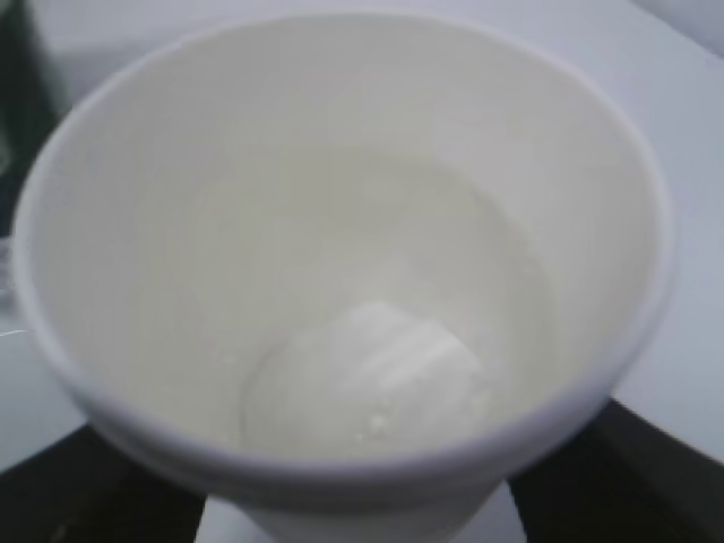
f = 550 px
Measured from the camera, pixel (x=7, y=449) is 14.7 cm away.
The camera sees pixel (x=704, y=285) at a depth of 21.6 cm.
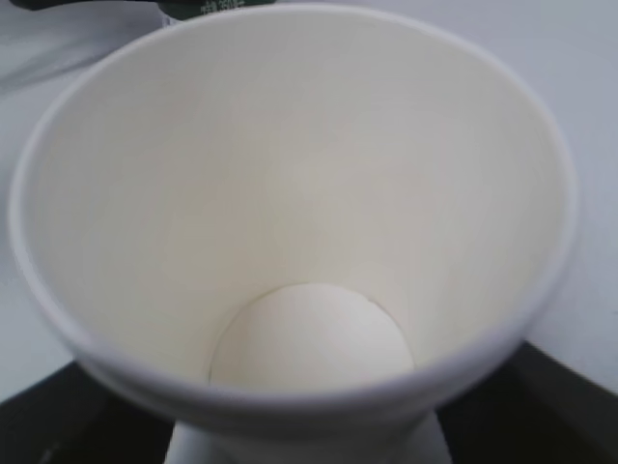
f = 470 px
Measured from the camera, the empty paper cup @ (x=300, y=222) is 13.8 cm away.
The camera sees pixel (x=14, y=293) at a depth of 15.9 cm.
